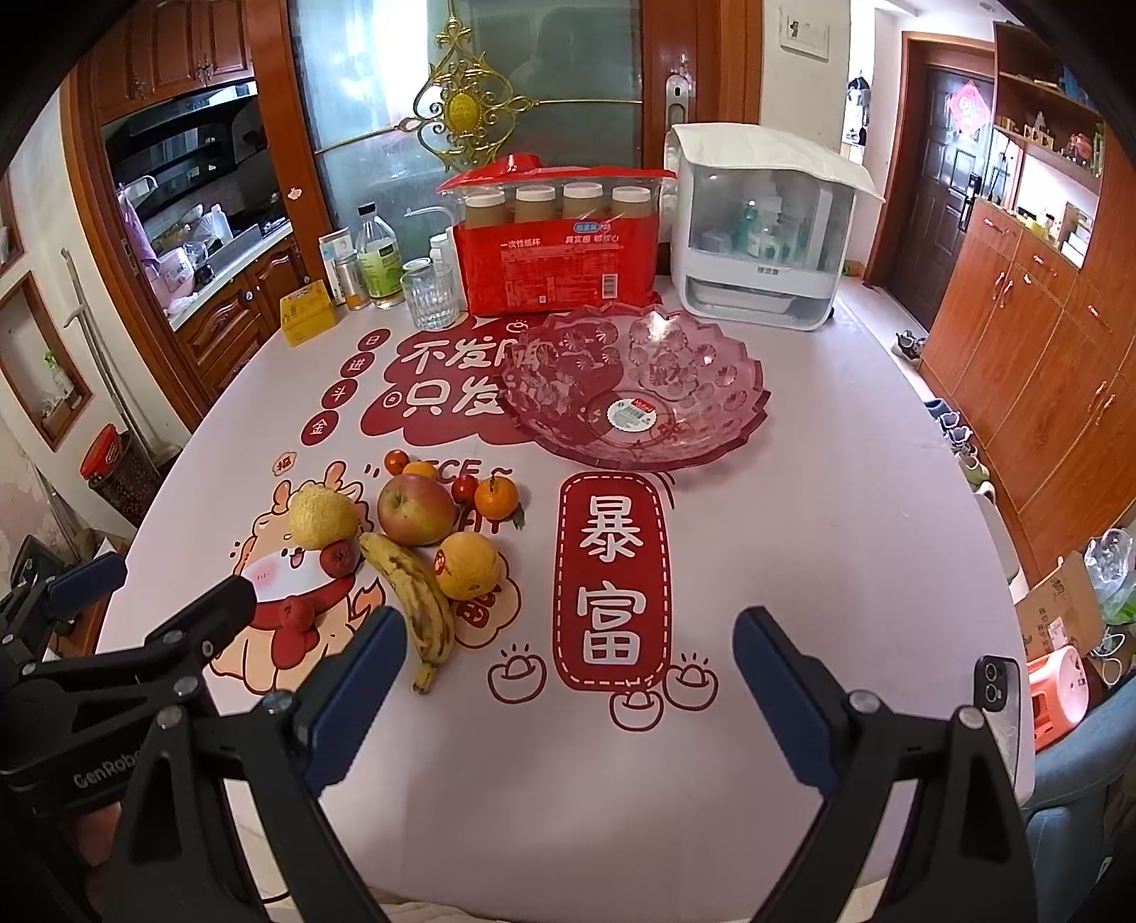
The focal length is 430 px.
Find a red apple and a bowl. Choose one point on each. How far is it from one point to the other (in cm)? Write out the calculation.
Red apple: at (416, 508), depth ≈ 33.7 cm
Bowl: at (613, 385), depth ≈ 49.7 cm
Gap in the image plane ≈ 22.2 cm
Depth gap = 49.7 - 33.7 = 16.0 cm
Distance = √(gap in the image plane² + depth gap²) = √(22.2² + 16.0²) = 27.4 cm
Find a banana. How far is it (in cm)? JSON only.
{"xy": [427, 613], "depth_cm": 30.3}
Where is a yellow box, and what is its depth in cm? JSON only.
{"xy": [305, 312], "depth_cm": 62.4}
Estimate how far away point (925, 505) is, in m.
0.369
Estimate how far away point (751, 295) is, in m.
0.554
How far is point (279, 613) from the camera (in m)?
0.333
